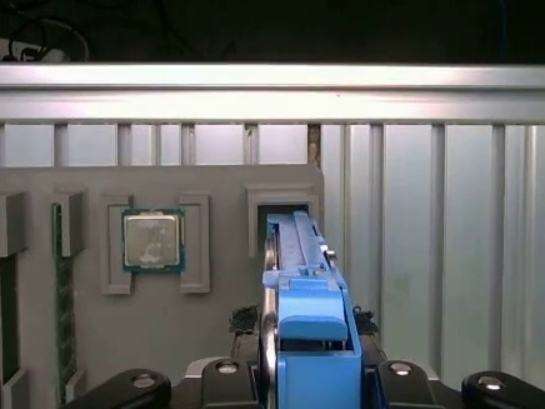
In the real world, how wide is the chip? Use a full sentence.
For the chip, the width is 1.4 inches.
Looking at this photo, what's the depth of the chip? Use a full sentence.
The chip has a depth from the camera of 11.5 inches.
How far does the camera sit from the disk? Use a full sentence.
The distance from the camera to the disk is 7.0 inches.
